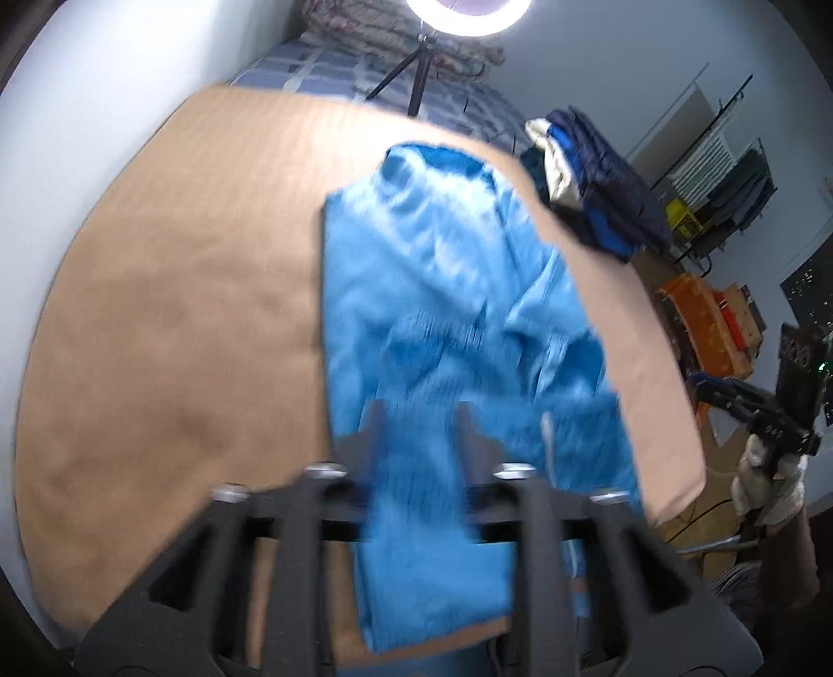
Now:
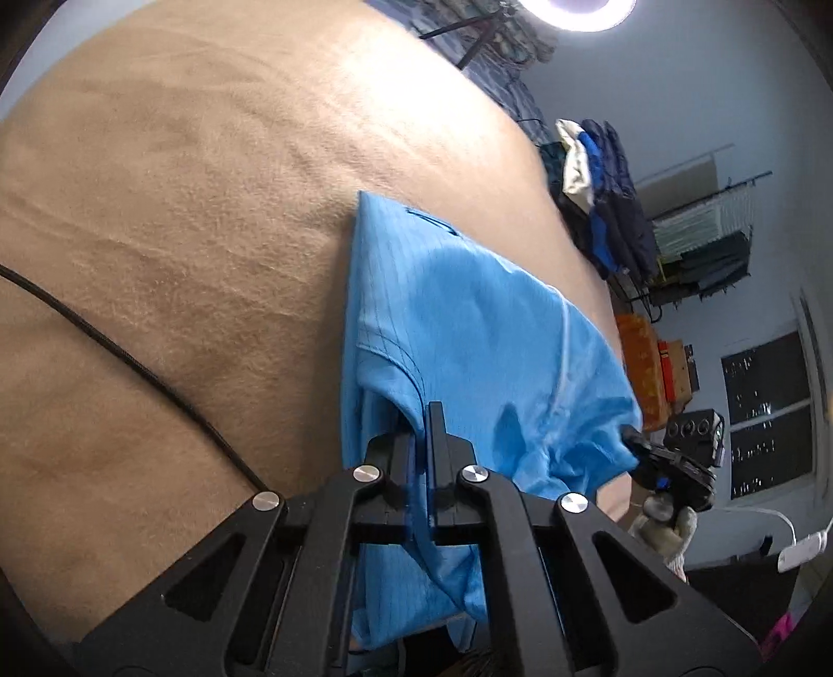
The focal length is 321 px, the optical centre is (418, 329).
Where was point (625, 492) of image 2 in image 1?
[697, 474]
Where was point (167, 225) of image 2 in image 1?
[186, 387]
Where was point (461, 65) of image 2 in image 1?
[413, 112]
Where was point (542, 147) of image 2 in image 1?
[523, 156]
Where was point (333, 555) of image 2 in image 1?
on the gripper
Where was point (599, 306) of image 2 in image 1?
[624, 295]
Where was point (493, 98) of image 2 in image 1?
[459, 128]
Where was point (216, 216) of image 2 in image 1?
[217, 371]
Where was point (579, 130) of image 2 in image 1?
[547, 127]
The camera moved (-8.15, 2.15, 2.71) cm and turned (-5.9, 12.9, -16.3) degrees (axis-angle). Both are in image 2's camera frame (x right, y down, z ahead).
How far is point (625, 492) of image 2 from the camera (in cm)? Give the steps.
In image 1: (697, 474)
Lens distortion: too large to triangulate
Depth ≈ 47.6 cm
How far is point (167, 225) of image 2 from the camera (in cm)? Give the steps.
In image 1: (186, 387)
Lens distortion: too large to triangulate
Depth ≈ 11.0 cm
